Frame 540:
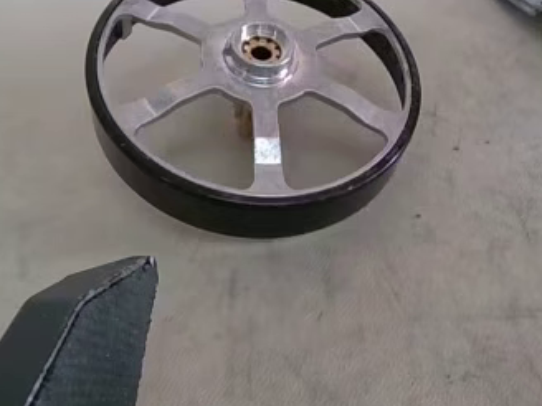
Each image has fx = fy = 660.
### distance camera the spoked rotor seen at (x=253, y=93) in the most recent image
14.6 cm

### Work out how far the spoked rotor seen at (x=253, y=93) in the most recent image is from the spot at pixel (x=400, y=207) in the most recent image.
4.3 cm

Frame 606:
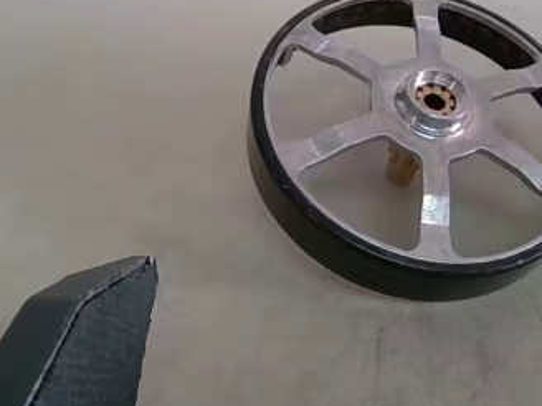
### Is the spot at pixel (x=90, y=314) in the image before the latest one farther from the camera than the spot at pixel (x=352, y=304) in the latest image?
No

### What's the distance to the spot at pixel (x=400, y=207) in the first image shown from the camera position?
15.2 cm

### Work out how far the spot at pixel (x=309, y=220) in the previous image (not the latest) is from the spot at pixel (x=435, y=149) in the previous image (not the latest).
4.5 cm

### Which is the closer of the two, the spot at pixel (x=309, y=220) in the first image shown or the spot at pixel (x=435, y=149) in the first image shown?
The spot at pixel (x=309, y=220) in the first image shown

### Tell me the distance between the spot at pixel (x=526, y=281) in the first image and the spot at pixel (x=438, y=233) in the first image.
2.2 cm

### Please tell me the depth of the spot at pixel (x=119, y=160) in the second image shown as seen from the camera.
16.4 cm

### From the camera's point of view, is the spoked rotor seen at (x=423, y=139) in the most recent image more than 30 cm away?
No

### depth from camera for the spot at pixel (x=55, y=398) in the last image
6.6 cm

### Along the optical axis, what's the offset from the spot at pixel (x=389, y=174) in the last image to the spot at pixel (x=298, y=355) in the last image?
-2.7 cm

